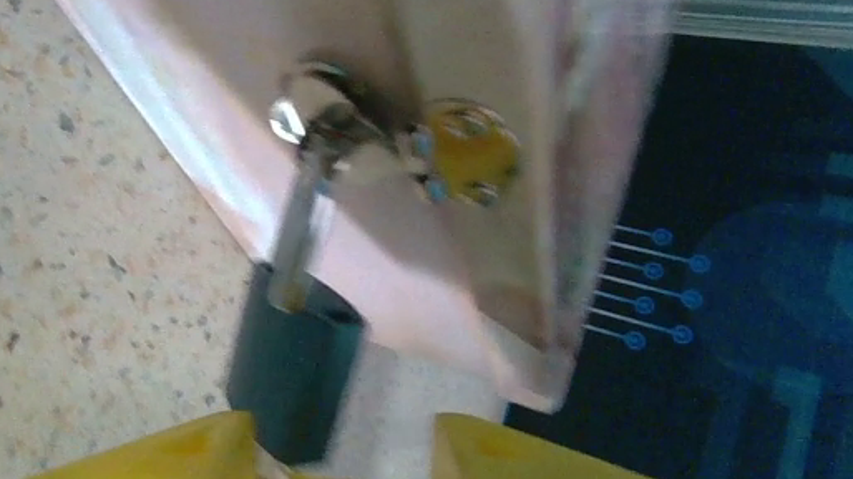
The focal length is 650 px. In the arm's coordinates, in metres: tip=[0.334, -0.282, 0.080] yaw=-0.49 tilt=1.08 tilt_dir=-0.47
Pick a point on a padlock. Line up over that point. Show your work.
Padlock: at (294, 377)
Going straight down, the gripper lands at: (250, 408)
Error right in the picture ≈ 0.007 m
Error up in the picture ≈ 0.002 m
Picture right, in the arm's axes = (cos(yaw), sin(yaw)) = (cos(-0.49), sin(-0.49)) = (0.882, -0.471)
Picture up, in the arm's axes = (-sin(yaw), cos(yaw)) = (0.471, 0.882)
Move = error right × picture right + error up × picture up = 0.007 × (0.882, -0.471) + 0.002 × (0.471, 0.882) = (0.007, -0.002) m
Goal = tip + move = (0.334, -0.282) + (0.007, -0.002) = (0.341, -0.284) m
Distance to move = √(0.007² + (-0.002)²) = 0.007 m
Lined up before the move (within 0.02 m)? 0.007 < 0.02, so yes
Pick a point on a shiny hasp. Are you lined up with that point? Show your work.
Shiny hasp: at (329, 120)
Going straight down, the gripper lands at: (250, 408)
Error right in the picture ≈ 0.020 m
Error up in the picture ≈ 0.041 m
Picture right, in the arm's axes = (cos(yaw), sin(yaw)) = (cos(-0.49), sin(-0.49)) = (0.882, -0.471)
Picture up, in the arm's axes = (-sin(yaw), cos(yaw)) = (0.471, 0.882)
Move = error right × picture right + error up × picture up = 0.020 × (0.882, -0.471) + 0.041 × (0.471, 0.882) = (0.037, 0.027) m
Goal = tip + move = (0.334, -0.282) + (0.037, 0.027) = (0.371, -0.255) m
Distance to move = √(0.037² + 0.027²) = 0.046 m
Lined up (within 0.02 m)? 0.046 ≥ 0.02, so no
